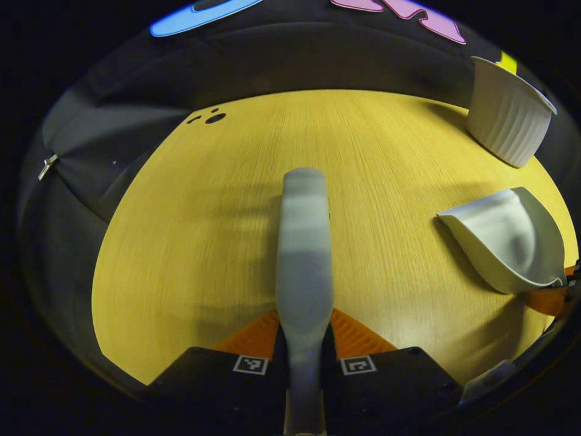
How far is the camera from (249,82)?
1.344 ft

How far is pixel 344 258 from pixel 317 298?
0.079 meters

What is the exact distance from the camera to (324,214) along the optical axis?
136mm

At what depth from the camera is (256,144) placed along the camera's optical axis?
11.75 inches

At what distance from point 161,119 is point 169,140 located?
19.2cm

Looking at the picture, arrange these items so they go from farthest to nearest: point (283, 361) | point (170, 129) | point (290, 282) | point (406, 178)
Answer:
point (170, 129) > point (406, 178) > point (290, 282) > point (283, 361)

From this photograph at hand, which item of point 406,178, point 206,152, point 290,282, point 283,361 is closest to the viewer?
point 283,361

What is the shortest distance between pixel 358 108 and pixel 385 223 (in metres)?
0.320

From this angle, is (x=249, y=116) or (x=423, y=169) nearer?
(x=423, y=169)

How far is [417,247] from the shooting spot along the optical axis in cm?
15.9

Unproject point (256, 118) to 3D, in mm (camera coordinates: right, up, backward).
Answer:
(-77, 243, -363)

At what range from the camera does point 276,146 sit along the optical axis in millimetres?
287

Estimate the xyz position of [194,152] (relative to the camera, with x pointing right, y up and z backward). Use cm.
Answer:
(-18.9, 14.6, -32.7)

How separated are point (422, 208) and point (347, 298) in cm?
14.0

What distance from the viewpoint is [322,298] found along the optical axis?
0.333ft

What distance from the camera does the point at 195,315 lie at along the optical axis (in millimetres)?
158

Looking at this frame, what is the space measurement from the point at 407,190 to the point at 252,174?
20.3 cm

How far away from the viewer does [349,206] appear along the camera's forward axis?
20.2 centimetres

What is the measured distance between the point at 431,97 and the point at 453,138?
0.275 m

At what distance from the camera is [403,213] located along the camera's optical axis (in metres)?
0.184

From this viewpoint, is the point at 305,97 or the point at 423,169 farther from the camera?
the point at 305,97

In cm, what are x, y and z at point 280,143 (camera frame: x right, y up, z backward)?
(-1.7, 13.4, -28.9)
